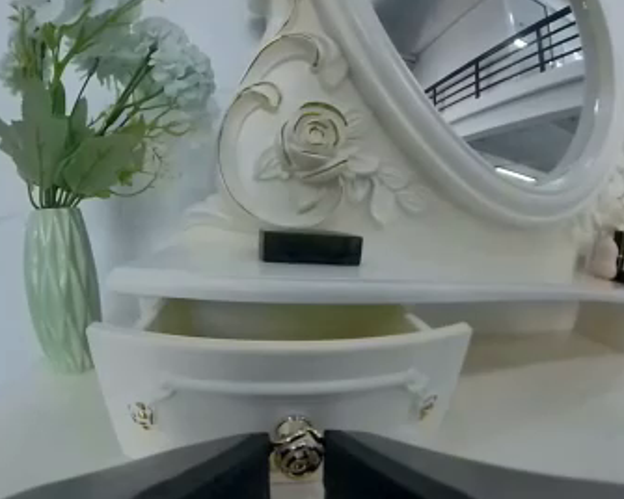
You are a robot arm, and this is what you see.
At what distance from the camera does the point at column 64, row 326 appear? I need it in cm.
15 cm
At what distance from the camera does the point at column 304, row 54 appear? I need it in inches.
9 in
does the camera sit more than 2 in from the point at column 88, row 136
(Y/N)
Y
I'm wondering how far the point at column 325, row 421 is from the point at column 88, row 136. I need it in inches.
9 in
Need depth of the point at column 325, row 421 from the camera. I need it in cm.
10 cm
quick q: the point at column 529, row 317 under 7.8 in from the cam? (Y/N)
N
